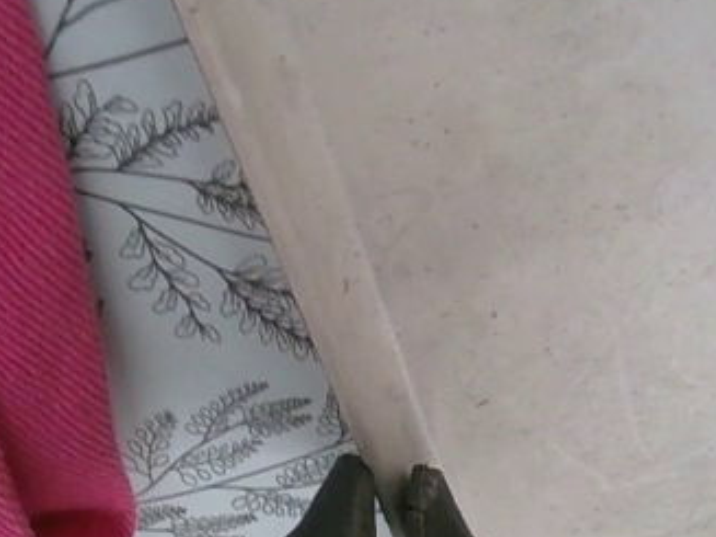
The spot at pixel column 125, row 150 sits 12.8 cm from the camera.
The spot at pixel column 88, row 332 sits 13.2 cm from the camera.
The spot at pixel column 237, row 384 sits 14.6 cm from the camera.
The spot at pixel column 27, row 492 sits 13.6 cm from the camera.
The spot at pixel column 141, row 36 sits 12.0 cm from the camera.
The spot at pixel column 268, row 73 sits 12.1 cm from the camera.
